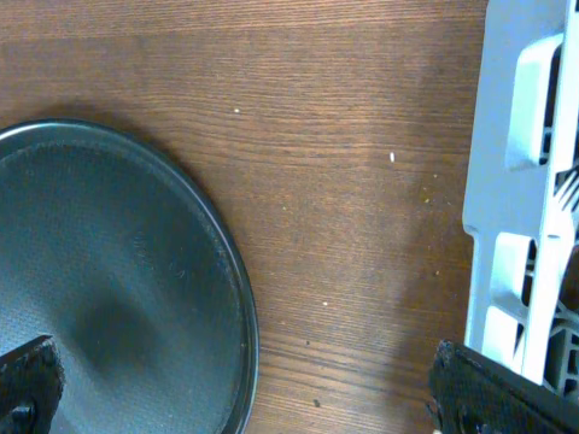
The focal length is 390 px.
Is the white fork seen at x=541, y=321 left or right of the robot hand?
Right
if the hand moves 11 cm straight ahead, does it still fall short of the white fork seen at x=541, y=321
No
